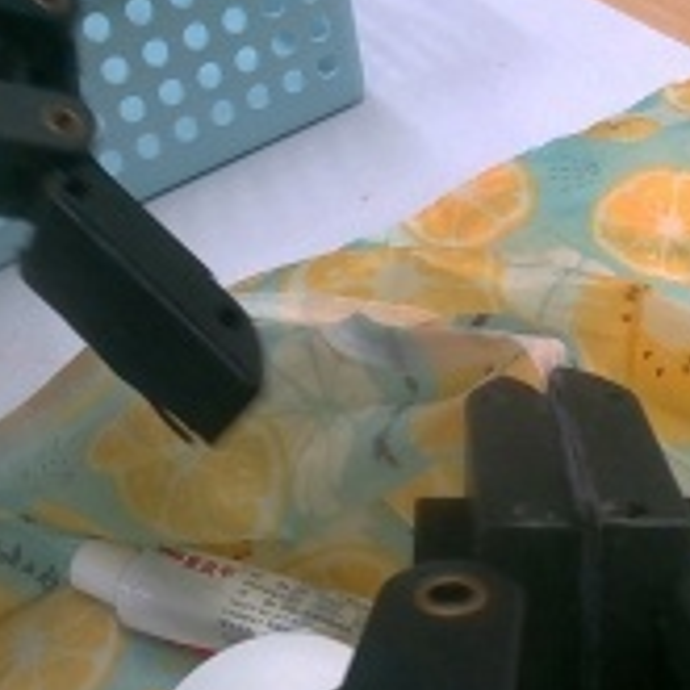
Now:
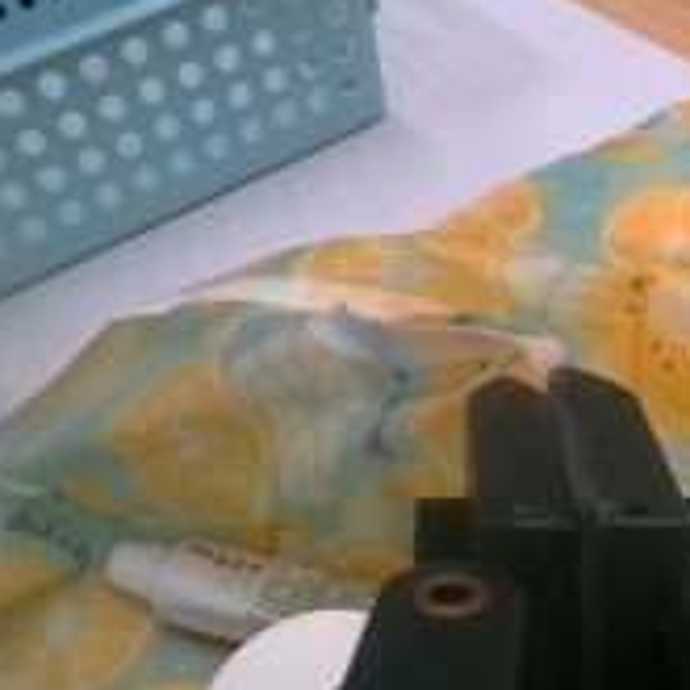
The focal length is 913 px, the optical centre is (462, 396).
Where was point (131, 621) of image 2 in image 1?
[97, 633]
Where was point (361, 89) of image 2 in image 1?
[338, 70]
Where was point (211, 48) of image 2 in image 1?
[178, 25]
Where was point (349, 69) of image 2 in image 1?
[325, 48]
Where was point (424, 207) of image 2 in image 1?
[405, 192]
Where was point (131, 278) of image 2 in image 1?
hidden
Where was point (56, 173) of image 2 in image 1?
hidden
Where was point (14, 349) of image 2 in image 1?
out of view
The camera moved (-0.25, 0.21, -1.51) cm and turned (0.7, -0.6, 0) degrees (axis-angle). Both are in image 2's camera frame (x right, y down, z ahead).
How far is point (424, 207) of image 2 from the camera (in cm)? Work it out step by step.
In image 1: (405, 192)
Lens distortion: small
With the camera's turn undone = (405, 192) rotated by (-0.7, 0.6, 0) degrees = (415, 204)
Parallax in x = 415 − 424 = -9 px, too small to triangulate
Depth by eye ≈ 34.6 cm
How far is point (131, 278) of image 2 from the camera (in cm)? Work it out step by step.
In image 1: hidden, so can't triangulate
Depth by eye ≈ 34.2 cm
